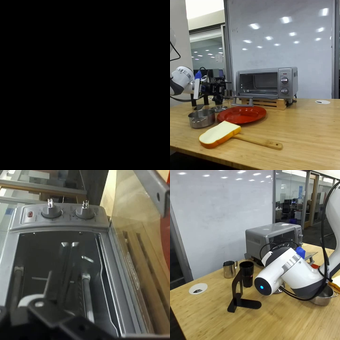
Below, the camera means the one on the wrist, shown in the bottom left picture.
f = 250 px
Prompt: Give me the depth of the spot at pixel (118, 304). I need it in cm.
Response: 31.6 cm

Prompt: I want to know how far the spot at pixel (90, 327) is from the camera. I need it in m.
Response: 0.093 m

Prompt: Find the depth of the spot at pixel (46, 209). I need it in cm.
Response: 45.0 cm

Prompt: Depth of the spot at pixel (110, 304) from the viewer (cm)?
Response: 32.6 cm

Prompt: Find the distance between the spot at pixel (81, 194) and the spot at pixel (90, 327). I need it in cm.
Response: 530.5 cm

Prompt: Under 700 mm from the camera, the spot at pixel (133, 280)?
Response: yes

